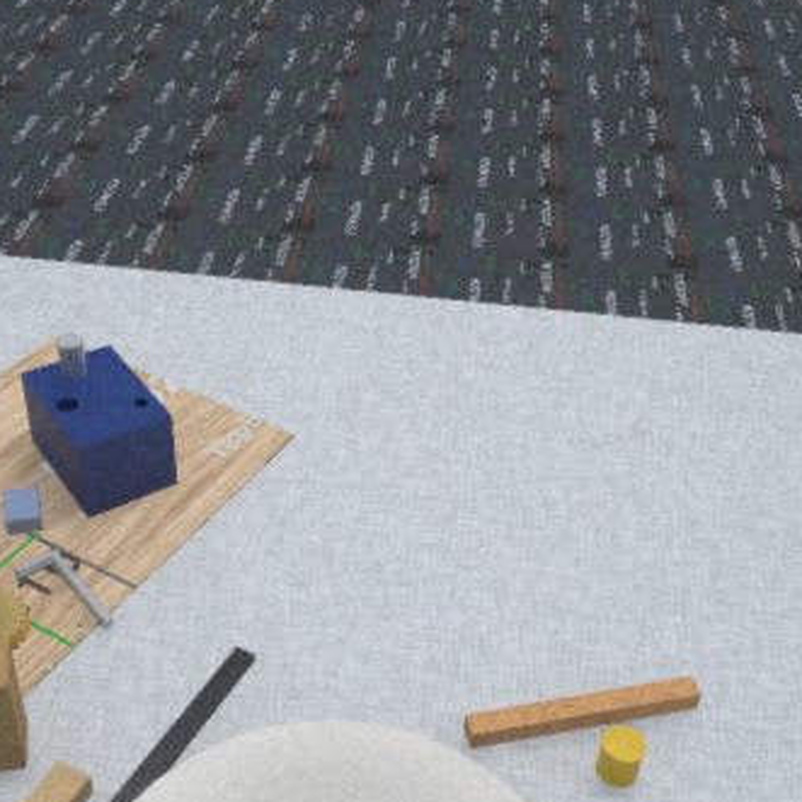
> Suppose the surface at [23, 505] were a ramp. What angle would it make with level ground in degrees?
1 deg.
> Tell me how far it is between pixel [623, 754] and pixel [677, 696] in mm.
68 mm.
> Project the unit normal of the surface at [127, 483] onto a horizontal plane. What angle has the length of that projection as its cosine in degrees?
0 deg.
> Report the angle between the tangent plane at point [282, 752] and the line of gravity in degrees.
67 deg.
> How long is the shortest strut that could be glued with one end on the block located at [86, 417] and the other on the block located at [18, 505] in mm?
20 mm.
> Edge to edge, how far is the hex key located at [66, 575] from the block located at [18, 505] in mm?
26 mm.
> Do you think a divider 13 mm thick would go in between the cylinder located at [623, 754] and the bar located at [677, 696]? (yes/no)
Yes.
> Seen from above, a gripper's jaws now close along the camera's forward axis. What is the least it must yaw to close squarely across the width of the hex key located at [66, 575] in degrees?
50 deg.
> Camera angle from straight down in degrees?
52 deg.
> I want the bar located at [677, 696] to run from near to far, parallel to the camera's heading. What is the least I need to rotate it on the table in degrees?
73 deg.
